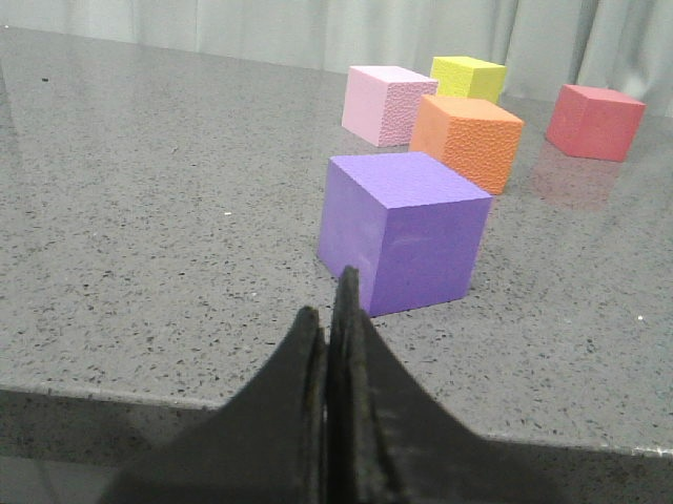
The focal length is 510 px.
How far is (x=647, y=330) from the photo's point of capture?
0.876 ft

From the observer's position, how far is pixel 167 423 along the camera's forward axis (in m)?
0.19

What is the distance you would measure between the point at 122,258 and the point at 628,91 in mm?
771

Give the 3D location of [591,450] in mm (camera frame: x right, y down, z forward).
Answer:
(95, 83, 194)

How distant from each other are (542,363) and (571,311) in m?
0.06

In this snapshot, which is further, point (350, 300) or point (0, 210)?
point (0, 210)

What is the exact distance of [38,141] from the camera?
1.258 ft

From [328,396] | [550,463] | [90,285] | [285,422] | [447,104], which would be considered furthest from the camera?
[447,104]

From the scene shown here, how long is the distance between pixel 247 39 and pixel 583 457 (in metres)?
0.69

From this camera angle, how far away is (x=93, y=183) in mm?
334

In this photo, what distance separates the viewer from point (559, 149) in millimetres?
542

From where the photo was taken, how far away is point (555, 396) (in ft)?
0.71

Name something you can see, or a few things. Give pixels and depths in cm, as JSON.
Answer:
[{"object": "purple cube", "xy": [405, 228], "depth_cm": 22.8}]

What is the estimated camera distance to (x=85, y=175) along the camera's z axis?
1.121 ft

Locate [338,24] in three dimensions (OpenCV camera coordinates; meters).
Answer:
(0.001, -0.288, 0.731)

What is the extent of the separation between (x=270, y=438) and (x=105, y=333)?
0.567 ft

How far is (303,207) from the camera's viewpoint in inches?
13.48

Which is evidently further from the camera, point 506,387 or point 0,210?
point 0,210
